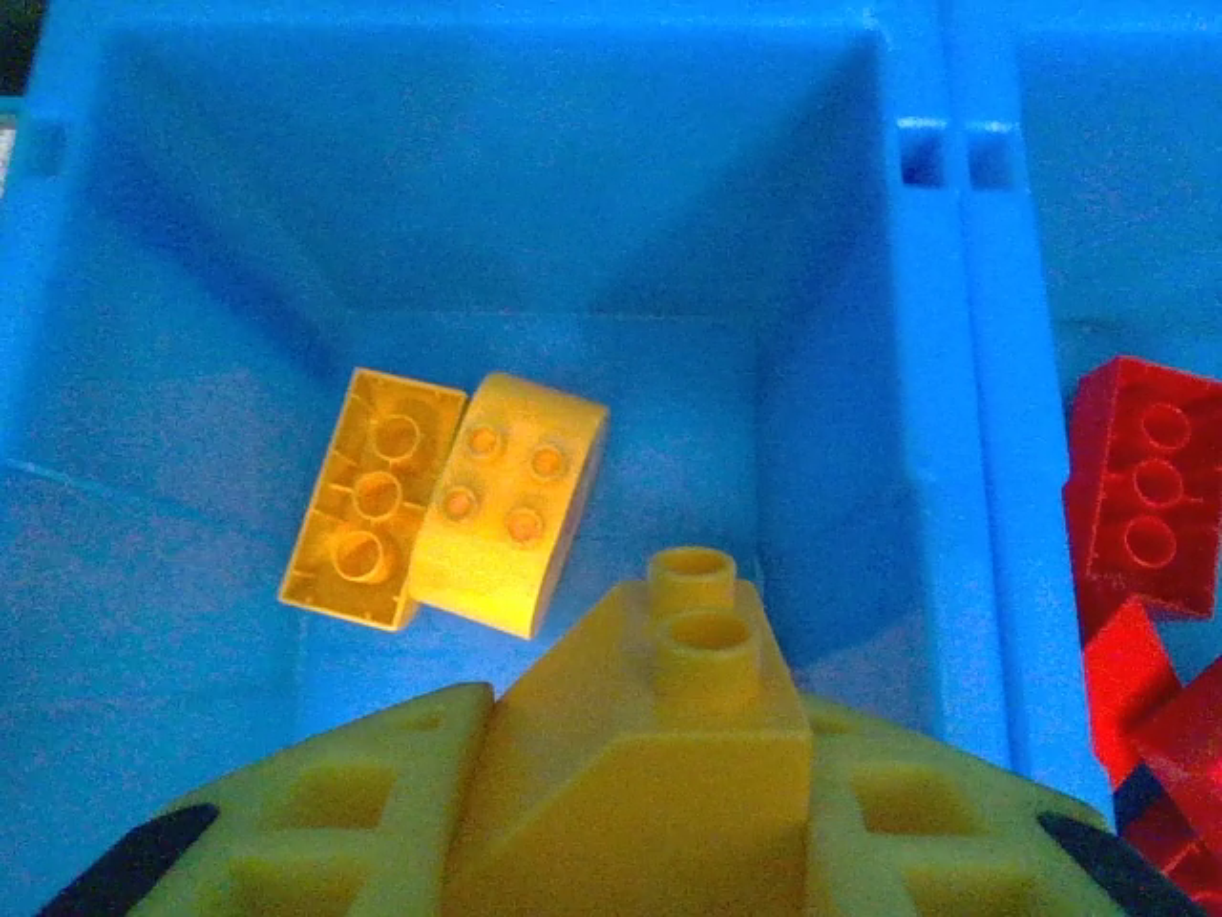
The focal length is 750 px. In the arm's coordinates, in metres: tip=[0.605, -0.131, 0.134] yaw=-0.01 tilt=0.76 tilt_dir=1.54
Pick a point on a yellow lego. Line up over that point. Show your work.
Yellow lego: at (659, 765)
Going straight down, the gripper lands at: (620, 730)
Offset right in the image ≈ 0.002 m
Offset up in the image ≈ 0.000 m
Image right, in the arm's axes = (cos(yaw), sin(yaw)) = (cos(-0.01), sin(-0.01)) = (1.000, -0.010)
Image up, in the arm's axes = (-sin(yaw), cos(yaw)) = (0.010, 1.000)
Move = offset right × image right + offset up × image up = 0.002 × (1.000, -0.010) + 0.000 × (0.010, 1.000) = (0.002, 0.000) m
Target = tip + move = (0.605, -0.131) + (0.002, 0.000) = (0.607, -0.131) m
Length of the move = √(0.002² + 0.000²) = 0.002 m
Lined up to begin with (within 0.02 m)? 0.002 < 0.02, so yes
